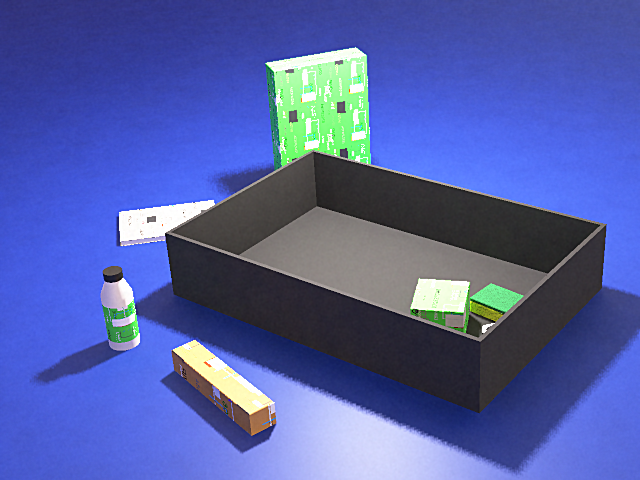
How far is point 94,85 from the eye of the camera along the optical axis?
278.7 cm

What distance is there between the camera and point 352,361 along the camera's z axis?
1588 mm

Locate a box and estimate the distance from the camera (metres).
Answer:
(224, 387), 1.494 metres

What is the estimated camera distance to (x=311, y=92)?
1.969m

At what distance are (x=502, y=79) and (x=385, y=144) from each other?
0.490 metres

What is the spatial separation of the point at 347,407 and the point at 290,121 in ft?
2.214

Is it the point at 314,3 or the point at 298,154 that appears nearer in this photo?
the point at 298,154

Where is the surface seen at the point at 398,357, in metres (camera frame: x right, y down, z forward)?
(0.114, 0.170, 1.522)

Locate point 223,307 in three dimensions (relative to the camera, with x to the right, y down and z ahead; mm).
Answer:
(-159, 111, 1732)

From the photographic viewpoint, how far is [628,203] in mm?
2005

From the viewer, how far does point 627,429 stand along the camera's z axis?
1.418m

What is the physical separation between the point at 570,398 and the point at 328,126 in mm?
766

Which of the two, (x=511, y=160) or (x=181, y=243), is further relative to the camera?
(x=511, y=160)

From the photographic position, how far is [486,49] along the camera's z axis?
2.860 m

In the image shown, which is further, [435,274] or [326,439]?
[435,274]

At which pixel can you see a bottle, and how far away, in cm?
(119, 310), 162.5 cm

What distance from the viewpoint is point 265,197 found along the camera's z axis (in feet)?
6.327

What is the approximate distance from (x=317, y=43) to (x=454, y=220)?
1.270 m

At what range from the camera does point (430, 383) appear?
1.503 metres
